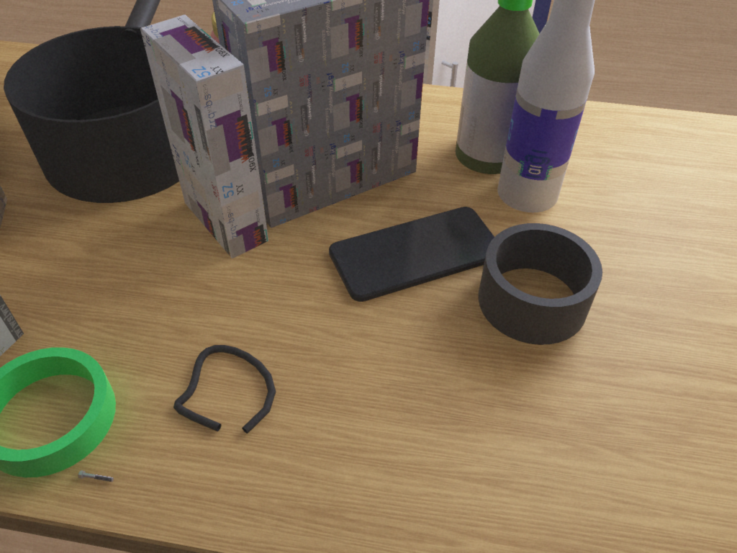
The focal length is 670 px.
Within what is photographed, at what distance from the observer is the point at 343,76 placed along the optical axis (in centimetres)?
55.6

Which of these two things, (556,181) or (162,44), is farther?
(556,181)

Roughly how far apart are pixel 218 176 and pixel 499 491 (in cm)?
31.7

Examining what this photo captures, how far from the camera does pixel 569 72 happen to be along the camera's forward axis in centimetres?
53.8

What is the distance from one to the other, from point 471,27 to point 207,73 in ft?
3.227

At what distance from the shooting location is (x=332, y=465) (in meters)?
0.467

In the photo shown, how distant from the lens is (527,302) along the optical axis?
0.507 meters

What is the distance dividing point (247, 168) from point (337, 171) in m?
0.106

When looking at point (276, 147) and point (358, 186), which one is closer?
point (276, 147)

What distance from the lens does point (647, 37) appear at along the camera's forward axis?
2650 mm

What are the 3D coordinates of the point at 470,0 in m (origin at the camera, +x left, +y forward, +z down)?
(-0.195, 1.278, -0.528)

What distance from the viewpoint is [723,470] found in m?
0.467

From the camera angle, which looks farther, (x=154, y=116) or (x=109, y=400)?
(x=154, y=116)

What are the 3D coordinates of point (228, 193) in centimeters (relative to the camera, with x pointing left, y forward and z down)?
(11.5, 54.9, -6.8)

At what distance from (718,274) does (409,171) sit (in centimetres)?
30.1

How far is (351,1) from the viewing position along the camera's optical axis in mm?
512

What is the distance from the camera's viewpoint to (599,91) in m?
2.382
